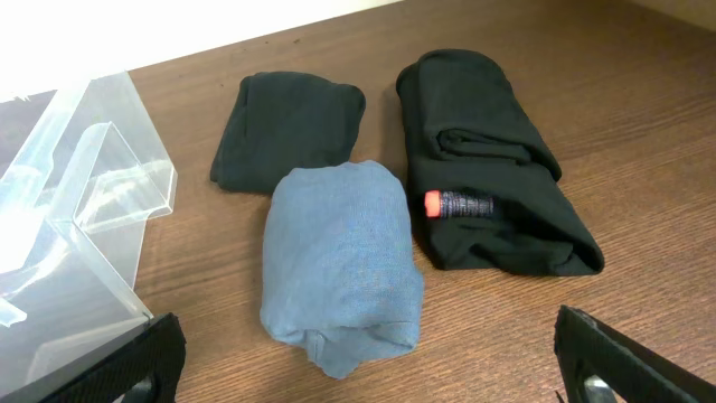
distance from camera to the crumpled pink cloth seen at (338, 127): crumpled pink cloth not found
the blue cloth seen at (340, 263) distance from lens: 19.1 centimeters
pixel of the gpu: gpu not visible
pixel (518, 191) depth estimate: 23.5 centimeters
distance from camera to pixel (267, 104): 30.9 centimeters
